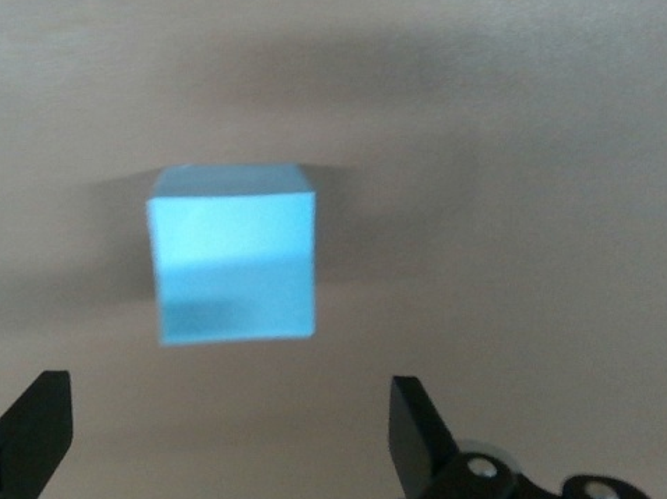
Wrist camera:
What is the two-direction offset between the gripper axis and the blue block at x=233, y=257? left 2 mm and up 37 mm
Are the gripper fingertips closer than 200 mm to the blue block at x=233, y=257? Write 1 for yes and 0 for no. 1
